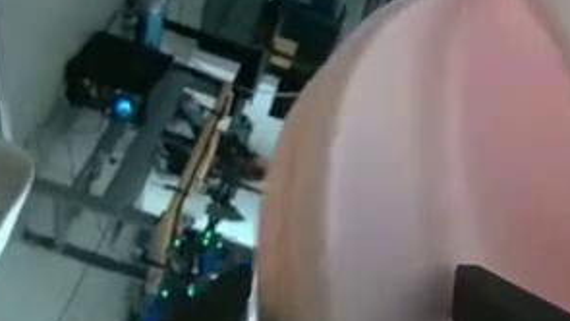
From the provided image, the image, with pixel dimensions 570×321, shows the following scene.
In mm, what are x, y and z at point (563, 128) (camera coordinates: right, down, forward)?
(54, -6, 120)

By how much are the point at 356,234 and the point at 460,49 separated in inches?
1.80

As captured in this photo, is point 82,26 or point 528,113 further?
point 82,26

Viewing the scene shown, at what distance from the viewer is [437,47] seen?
0.124 m

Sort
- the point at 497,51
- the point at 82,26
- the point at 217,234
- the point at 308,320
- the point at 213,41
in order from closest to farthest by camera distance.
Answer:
1. the point at 308,320
2. the point at 497,51
3. the point at 82,26
4. the point at 217,234
5. the point at 213,41

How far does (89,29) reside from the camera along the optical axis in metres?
3.682

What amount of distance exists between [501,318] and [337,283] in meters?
0.027

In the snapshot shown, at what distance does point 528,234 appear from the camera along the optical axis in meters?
0.117

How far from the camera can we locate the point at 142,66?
3.755 metres

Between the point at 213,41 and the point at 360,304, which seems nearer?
the point at 360,304

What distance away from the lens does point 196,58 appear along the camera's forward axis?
4598mm

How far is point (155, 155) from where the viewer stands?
3762 mm

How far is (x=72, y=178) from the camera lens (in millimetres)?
3622

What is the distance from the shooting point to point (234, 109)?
4.412m

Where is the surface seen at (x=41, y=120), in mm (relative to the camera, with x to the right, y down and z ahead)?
(-1307, -212, 3454)

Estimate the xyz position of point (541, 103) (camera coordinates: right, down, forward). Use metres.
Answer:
(0.051, -0.011, 0.122)

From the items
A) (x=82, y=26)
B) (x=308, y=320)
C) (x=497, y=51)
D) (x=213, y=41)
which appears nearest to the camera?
(x=308, y=320)

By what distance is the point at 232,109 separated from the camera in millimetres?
4386

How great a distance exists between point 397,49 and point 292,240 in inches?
1.66

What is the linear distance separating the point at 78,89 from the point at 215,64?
48.60 inches

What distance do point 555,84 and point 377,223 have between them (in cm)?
4.8

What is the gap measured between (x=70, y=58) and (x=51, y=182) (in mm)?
696

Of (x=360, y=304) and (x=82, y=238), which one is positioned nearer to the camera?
(x=360, y=304)
